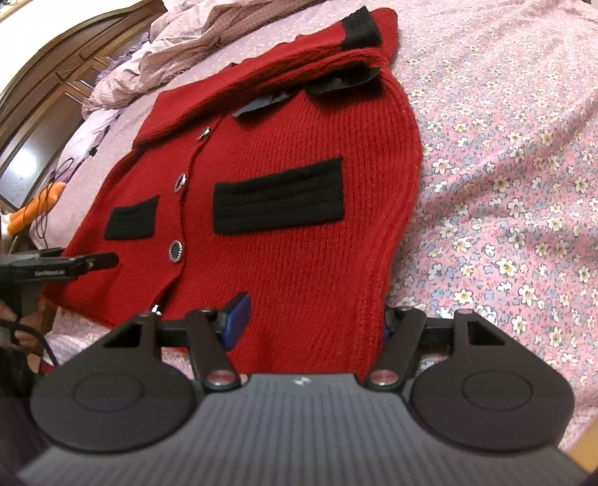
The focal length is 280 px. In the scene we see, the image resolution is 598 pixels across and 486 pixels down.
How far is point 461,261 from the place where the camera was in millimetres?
133

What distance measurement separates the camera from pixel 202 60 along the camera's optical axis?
0.66 m

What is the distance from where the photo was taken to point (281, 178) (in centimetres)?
19.9

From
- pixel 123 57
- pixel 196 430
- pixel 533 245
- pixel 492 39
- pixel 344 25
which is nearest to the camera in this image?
pixel 196 430

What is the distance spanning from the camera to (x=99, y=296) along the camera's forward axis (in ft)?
0.84

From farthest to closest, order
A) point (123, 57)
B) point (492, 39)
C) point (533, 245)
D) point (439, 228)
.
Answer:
point (123, 57) → point (492, 39) → point (439, 228) → point (533, 245)

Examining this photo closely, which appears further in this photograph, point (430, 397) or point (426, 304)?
point (426, 304)

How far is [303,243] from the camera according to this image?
183mm

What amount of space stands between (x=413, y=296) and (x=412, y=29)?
33.7 cm

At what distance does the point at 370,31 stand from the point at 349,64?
1.91 inches

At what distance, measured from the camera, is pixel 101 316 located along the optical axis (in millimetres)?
239

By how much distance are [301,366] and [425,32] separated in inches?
14.57

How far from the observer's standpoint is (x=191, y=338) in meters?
0.07

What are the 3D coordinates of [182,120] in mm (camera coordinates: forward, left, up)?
(321, 161, 146)

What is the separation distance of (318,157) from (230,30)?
68.7 centimetres

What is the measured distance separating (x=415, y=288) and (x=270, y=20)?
2.547ft

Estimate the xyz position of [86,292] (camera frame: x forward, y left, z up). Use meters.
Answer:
(0.263, 0.273, -0.077)

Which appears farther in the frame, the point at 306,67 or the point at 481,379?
the point at 306,67

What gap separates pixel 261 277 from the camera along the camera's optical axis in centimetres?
18.6

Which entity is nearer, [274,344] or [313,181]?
[274,344]

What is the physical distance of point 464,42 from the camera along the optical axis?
213 millimetres

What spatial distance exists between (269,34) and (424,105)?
505 millimetres

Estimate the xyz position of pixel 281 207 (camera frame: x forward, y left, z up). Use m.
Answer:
(0.197, 0.016, 0.017)
